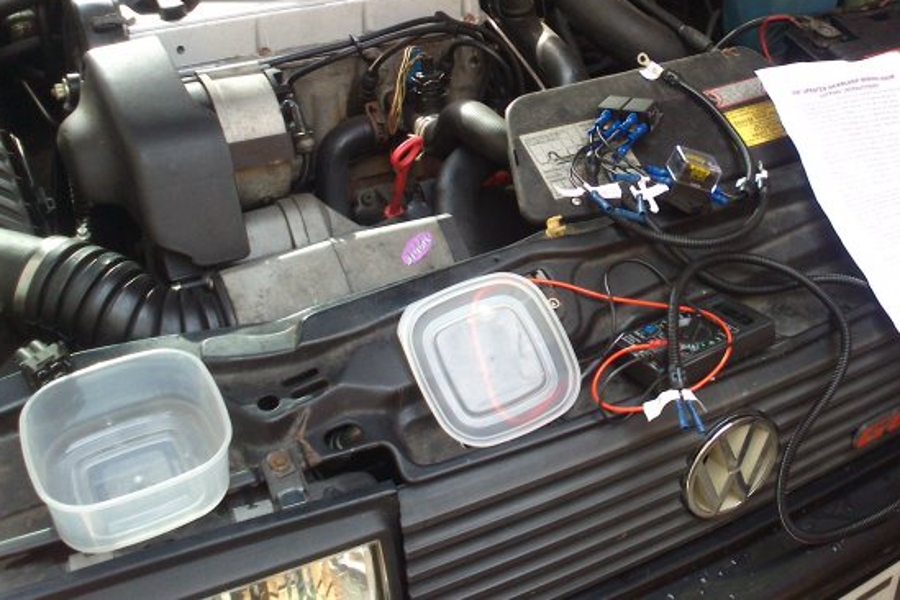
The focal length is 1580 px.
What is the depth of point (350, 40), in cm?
182.7
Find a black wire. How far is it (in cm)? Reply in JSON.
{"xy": [822, 397], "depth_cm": 153.5}
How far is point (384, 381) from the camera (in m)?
1.454
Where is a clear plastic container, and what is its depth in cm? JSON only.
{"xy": [127, 448], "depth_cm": 139.5}
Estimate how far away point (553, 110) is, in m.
1.712
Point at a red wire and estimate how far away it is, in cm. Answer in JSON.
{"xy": [643, 345], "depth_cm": 150.7}
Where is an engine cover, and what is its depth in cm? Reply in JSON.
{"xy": [259, 10], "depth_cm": 178.9}
